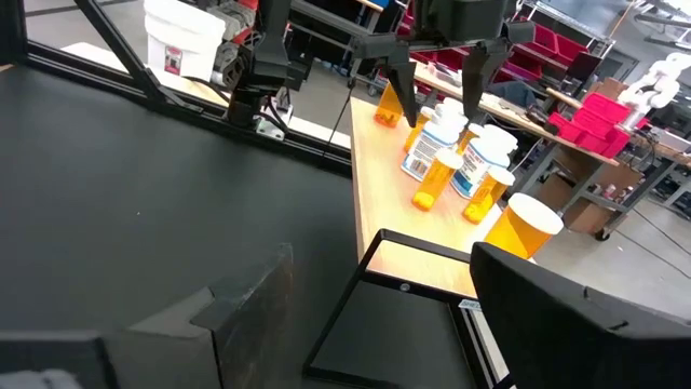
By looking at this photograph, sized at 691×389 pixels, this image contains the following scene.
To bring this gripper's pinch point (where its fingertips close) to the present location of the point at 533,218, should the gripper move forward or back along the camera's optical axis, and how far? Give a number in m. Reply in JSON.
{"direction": "forward", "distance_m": 0.175}

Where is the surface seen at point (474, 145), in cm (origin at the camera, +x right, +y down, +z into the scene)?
(14.9, -5.9, 40.7)

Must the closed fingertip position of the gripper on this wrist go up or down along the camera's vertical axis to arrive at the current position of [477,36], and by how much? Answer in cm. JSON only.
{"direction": "up", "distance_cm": 15.7}

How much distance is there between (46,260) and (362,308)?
32.2 cm

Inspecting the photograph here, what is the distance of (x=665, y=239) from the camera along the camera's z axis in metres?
4.067

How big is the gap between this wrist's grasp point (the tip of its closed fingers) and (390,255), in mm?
174

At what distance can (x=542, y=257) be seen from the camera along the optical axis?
258.6 cm

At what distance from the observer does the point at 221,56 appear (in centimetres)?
254.1

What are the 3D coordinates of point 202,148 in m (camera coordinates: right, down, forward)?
(-0.232, -0.076, 0.557)

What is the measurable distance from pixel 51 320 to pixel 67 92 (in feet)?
1.356

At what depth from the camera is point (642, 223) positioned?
166.85 inches

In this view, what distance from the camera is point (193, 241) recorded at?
1.324 feet

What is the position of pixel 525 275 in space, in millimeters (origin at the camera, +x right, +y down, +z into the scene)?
(41, 18, 80)

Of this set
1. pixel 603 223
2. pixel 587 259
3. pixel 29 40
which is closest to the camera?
pixel 29 40

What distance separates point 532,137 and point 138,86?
3152 mm

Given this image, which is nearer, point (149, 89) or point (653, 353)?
point (653, 353)

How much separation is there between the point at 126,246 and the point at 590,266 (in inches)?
129.24

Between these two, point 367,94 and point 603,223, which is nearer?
point 603,223

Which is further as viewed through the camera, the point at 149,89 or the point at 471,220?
the point at 149,89

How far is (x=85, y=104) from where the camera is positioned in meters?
0.530

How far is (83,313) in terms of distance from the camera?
0.970ft

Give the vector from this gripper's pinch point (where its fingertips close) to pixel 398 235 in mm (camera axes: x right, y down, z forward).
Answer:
(25, 9, 133)

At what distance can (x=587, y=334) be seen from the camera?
6.1 cm

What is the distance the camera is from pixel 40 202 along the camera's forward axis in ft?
1.199

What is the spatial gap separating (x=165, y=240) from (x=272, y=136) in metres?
0.298

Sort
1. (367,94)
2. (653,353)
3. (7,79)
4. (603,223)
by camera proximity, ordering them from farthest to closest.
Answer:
(367,94) → (603,223) → (7,79) → (653,353)

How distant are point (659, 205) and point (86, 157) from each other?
6.546m
